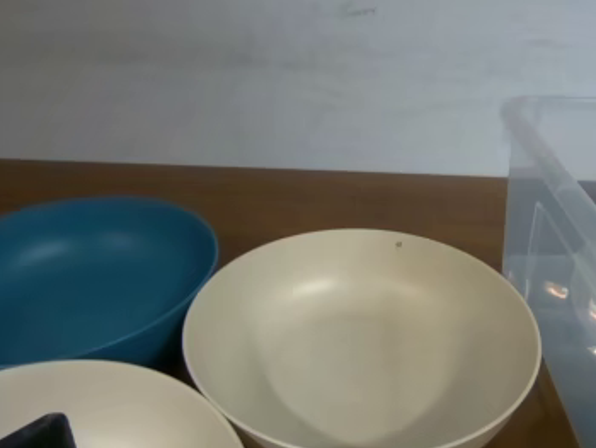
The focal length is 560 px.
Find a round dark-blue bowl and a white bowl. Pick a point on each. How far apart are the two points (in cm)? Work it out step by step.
Round dark-blue bowl: at (65, 281), depth ≈ 43.0 cm
White bowl: at (365, 338), depth ≈ 37.8 cm
Offset in the image plane ≈ 23.5 cm
Depth offset = 43.0 - 37.8 = 5.2 cm
Straight-line distance = sqrt(offset in the image plane^2 + depth offset^2) = sqrt(23.5^2 + 5.2^2) = 24.1 cm
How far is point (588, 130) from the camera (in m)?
0.410
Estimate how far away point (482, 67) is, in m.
0.567
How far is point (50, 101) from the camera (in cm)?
61.4
